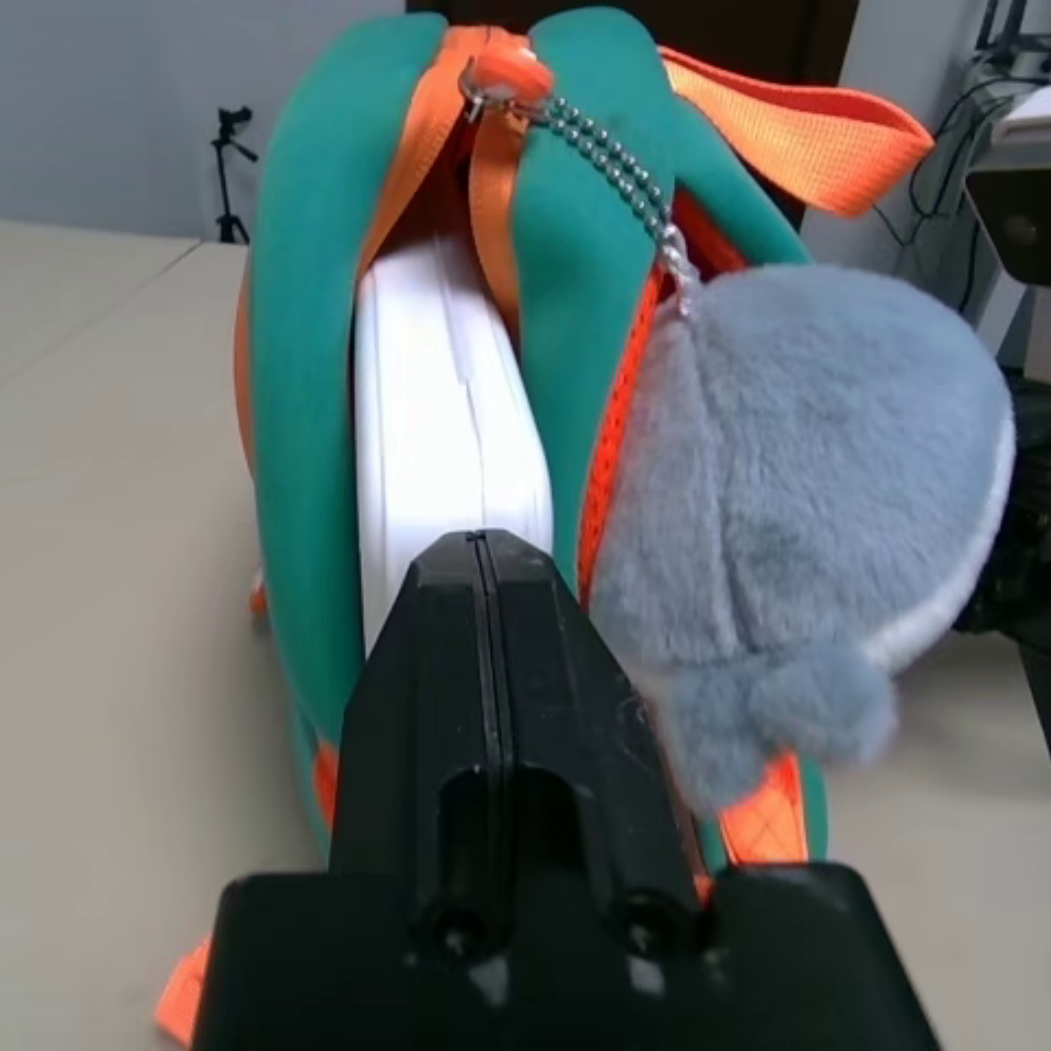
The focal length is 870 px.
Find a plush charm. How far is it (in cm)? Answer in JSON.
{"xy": [815, 469], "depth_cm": 14.6}
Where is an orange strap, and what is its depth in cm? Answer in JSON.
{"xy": [830, 143], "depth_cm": 20.1}
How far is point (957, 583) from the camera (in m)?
0.144
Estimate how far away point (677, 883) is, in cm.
6.5
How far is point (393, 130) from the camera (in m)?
0.179
